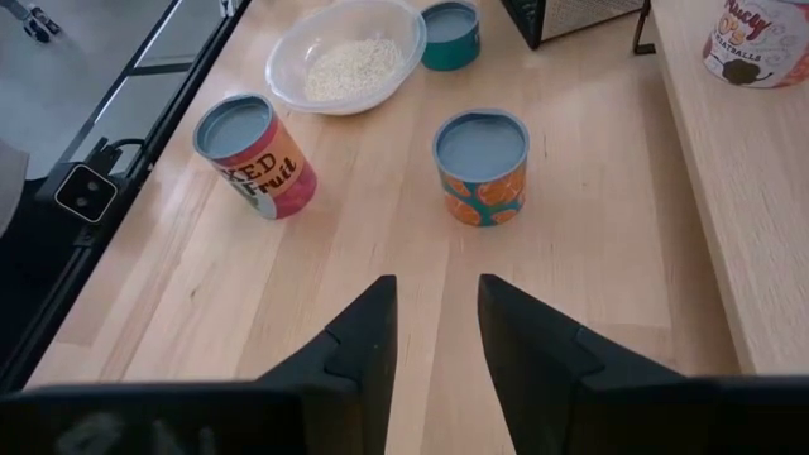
Straight-line range from the fingertips to the tabletop can seen at (480, 164): 18 cm.
